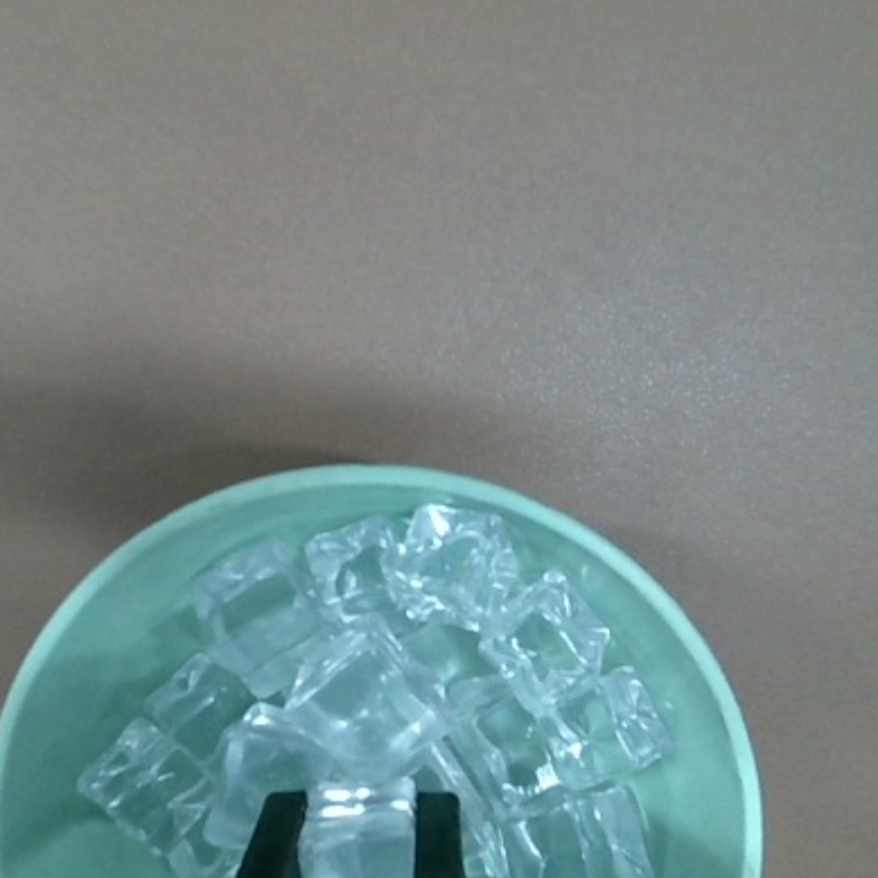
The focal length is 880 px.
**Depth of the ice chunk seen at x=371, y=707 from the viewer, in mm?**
173 mm

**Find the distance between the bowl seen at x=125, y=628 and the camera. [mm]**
167 mm

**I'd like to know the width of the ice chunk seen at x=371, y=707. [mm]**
29 mm

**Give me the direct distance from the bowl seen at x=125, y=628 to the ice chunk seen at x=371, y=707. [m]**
0.050 m

